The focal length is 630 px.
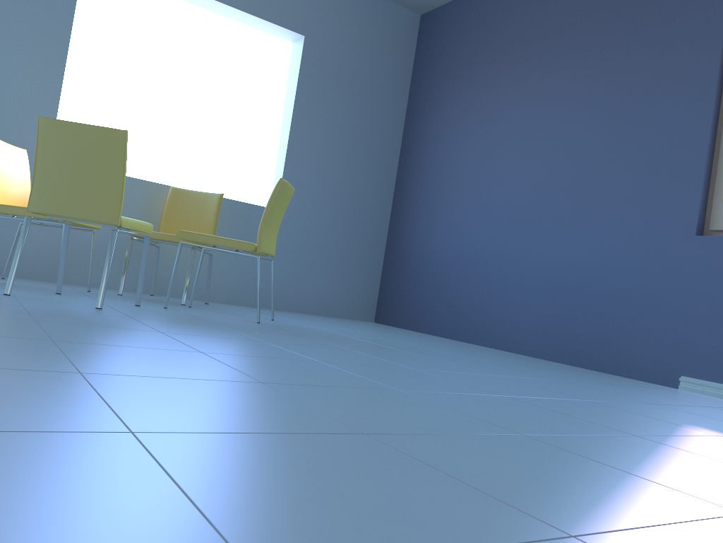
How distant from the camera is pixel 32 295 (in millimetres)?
2593

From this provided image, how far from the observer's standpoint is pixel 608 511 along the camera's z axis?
752 millimetres

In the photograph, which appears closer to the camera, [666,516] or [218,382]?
[666,516]

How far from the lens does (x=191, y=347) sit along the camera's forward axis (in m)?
1.69

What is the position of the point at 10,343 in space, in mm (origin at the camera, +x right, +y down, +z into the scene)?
(-726, 150, 1297)

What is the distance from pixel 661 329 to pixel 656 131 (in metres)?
0.99

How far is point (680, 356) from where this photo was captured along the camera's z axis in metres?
2.88

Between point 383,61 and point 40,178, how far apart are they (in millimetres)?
3093

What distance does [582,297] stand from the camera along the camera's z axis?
11.1 feet

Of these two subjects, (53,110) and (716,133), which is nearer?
(716,133)

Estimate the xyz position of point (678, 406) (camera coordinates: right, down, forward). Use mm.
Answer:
(1061, 452, 2092)

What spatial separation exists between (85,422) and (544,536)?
561 mm

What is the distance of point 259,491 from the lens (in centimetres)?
63

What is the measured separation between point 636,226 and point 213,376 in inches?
101

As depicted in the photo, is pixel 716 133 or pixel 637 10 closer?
pixel 716 133

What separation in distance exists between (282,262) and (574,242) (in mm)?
2035

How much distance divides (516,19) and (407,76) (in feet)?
3.64

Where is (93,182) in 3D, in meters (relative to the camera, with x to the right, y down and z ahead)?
(-1.04, -0.35, 2.44)

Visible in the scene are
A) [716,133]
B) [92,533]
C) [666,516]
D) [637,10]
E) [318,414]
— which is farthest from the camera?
[637,10]

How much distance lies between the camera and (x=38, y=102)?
3609 mm

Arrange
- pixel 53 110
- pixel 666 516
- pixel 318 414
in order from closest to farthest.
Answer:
pixel 666 516 → pixel 318 414 → pixel 53 110

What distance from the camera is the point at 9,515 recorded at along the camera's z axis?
0.49 m

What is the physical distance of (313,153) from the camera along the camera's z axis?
4594mm
